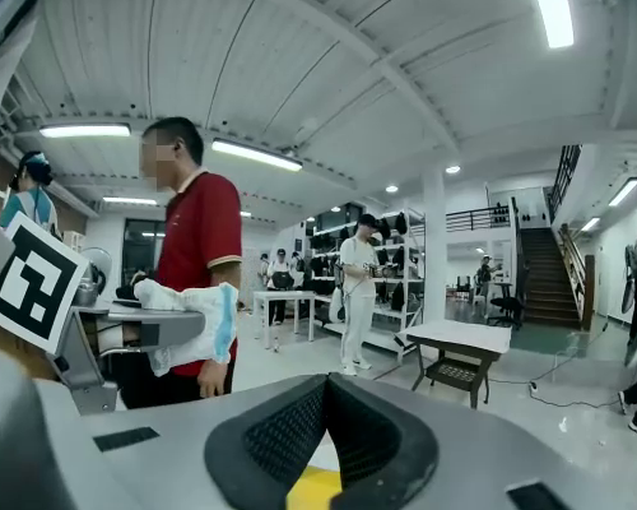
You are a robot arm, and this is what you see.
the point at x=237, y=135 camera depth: 2.35m
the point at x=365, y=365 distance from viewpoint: 1.86m
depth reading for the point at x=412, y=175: 2.61m
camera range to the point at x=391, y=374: 1.71m
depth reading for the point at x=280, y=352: 2.32m
